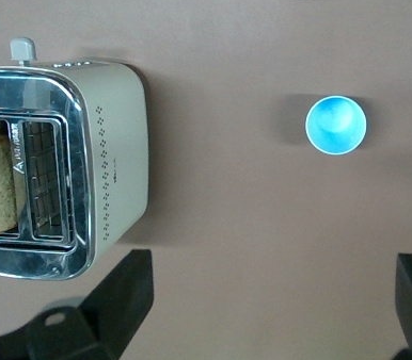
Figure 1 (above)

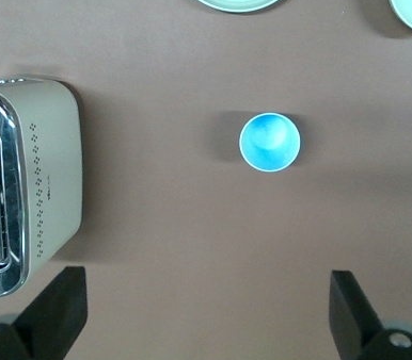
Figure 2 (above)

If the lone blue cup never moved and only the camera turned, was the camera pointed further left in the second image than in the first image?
No
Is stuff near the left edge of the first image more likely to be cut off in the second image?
Yes
